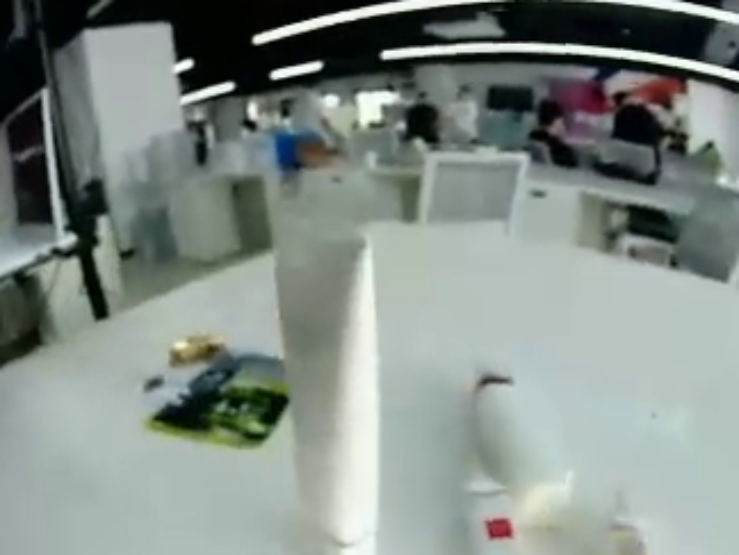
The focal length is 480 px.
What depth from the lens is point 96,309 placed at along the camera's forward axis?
83.8 cm

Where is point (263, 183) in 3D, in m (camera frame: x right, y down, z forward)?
(-0.702, -0.667, 3.278)

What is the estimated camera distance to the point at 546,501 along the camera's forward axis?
0.795ft

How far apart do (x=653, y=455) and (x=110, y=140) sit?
4.838m

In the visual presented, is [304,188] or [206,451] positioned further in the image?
[304,188]

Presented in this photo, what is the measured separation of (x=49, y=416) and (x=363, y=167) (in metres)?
2.590

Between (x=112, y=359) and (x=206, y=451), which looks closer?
(x=206, y=451)

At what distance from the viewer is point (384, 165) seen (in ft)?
9.227

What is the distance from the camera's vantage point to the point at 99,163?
4.116 meters

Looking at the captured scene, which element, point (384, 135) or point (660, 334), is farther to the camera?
point (384, 135)

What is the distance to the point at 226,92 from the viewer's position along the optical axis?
547.6cm

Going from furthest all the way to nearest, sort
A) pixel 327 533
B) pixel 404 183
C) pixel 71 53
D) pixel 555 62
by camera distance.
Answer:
pixel 555 62 → pixel 71 53 → pixel 404 183 → pixel 327 533

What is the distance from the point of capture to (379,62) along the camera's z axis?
5.242 meters

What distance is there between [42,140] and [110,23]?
4.827m

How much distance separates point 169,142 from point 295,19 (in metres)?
2.431

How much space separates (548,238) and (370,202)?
1.066 metres

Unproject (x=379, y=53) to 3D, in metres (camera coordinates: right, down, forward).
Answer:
(0.233, -2.601, 5.192)

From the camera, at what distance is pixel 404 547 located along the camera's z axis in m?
0.248

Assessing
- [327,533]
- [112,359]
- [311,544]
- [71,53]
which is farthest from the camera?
[71,53]

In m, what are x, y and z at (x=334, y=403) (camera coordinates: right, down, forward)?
(-0.014, 0.051, 0.192)

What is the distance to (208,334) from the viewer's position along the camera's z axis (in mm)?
559

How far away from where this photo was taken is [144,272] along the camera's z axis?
3885 millimetres

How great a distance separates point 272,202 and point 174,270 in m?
1.248
